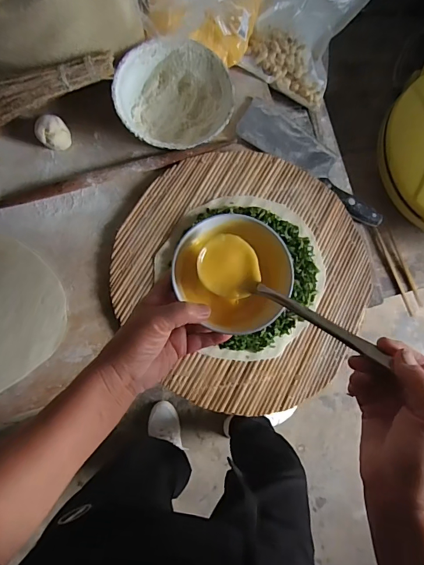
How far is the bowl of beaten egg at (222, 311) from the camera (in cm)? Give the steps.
Edge pixels: (171, 273), (294, 273)
True size across the line of sight ≈ 13.0 cm
Apparent size = 294 - 171 = 123 px
Focal length ≈ 390 px
Distance = focal length · true size / apparent size = 390 · 13.0 / 123 = 41.2 cm
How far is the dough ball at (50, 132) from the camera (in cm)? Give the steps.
Edge pixels: (34, 132), (70, 132)
True size across the line of sight ≈ 5.6 cm
Apparent size = 70 - 34 = 36 px
Distance = focal length · true size / apparent size = 390 · 5.6 / 36 = 60.7 cm
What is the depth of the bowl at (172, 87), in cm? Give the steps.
Edge pixels: (111, 93), (233, 93)
True size across the line of sight ≈ 18.8 cm
Apparent size = 233 - 111 = 122 px
Distance = focal length · true size / apparent size = 390 · 18.8 / 122 = 60.1 cm
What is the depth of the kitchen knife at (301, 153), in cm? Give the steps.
Edge pixels: (241, 116), (382, 216)
True size across the line of sight ≈ 29.0 cm
Apparent size = √((382 - 241)² + (216 - 116)²) = 173 px
Distance = focal length · true size / apparent size = 390 · 29.0 / 173 = 65.4 cm
